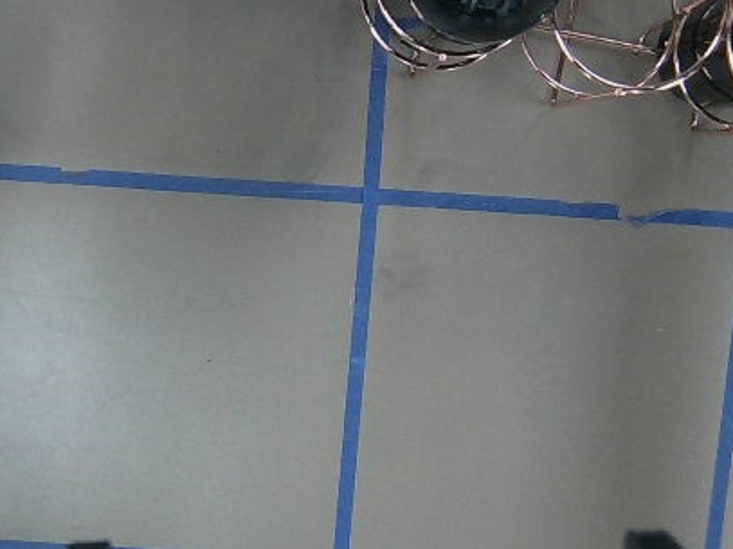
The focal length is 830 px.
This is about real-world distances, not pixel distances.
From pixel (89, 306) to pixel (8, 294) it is 5 cm.
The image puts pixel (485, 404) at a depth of 54 cm.
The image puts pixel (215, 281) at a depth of 51 cm.
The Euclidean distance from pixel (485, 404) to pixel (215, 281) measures 19 cm.
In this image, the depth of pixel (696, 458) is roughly 55 cm.
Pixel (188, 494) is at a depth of 53 cm.
